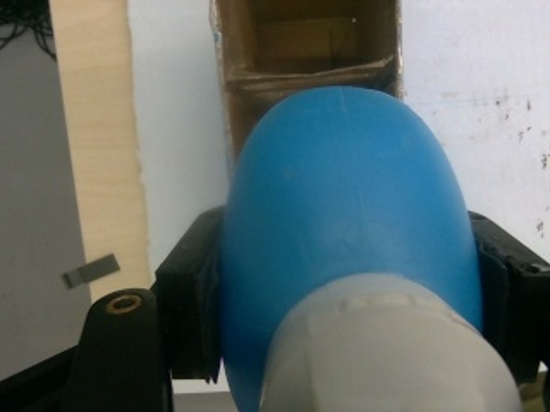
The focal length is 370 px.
- more remote of the spot at pixel (69, 215) and the spot at pixel (224, 321): the spot at pixel (69, 215)
- distance from camera to the spot at pixel (12, 265): 118.0 cm
- the spot at pixel (160, 158) → the spot at pixel (12, 265) length: 104.6 cm
- estimated depth of the spot at pixel (69, 248): 115.4 cm
- camera depth of the spot at pixel (95, 249): 44.0 cm
- camera range to the spot at pixel (160, 158): 40.8 cm
- the spot at pixel (514, 174) observed depth: 36.8 cm
- d(the spot at pixel (69, 248), the spot at pixel (514, 174)): 117.4 cm
